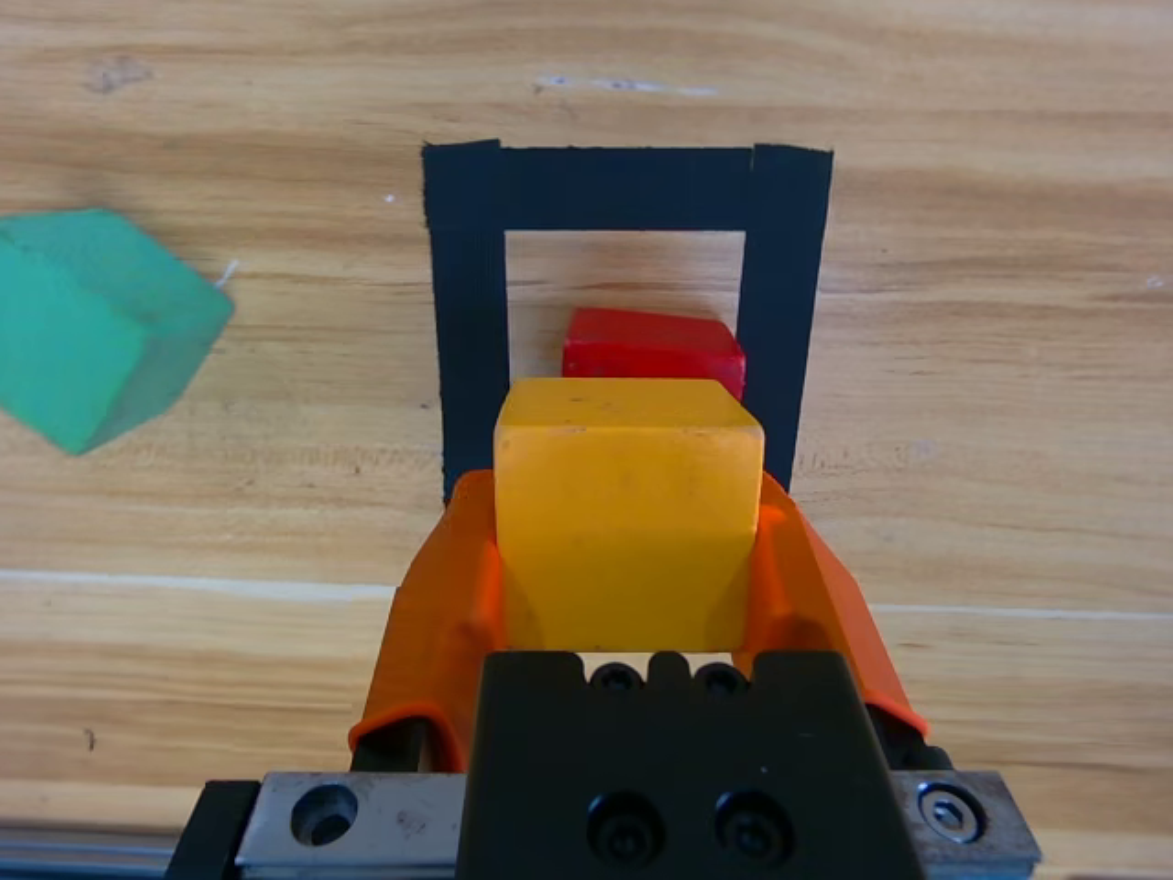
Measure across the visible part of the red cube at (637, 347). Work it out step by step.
Actual span ≈ 4.0 cm
Edges: (564, 338), (744, 362)
Apparent span = sqrt((744 - 564)^2 + (362 - 338)^2) = 182 px
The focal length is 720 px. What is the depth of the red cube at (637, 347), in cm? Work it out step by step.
Depth = focal length * actual span / apparent span = 720 * 4.0 / 182 = 15.8 cm
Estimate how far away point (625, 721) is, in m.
0.072
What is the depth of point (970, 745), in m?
0.242
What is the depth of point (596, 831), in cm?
6.4
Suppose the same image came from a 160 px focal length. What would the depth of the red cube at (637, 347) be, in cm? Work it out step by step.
Depth = focal length * actual span / apparent span = 160 * 4.0 / 182 = 3.5 cm
